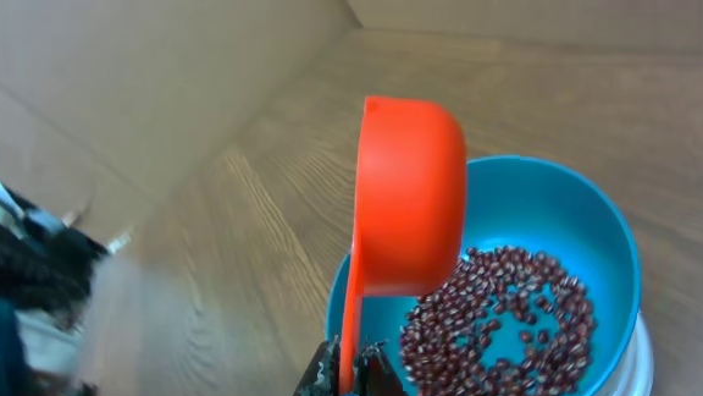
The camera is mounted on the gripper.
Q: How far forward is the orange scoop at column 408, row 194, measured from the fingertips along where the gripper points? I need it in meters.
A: 0.017 meters
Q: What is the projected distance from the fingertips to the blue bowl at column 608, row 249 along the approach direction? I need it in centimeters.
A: 10.5 centimeters
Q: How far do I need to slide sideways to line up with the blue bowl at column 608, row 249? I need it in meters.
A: 0.126 meters to the right
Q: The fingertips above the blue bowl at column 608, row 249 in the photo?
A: no
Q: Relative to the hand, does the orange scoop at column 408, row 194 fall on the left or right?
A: right
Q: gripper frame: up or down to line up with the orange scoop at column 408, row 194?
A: up
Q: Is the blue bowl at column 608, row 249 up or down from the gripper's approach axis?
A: down
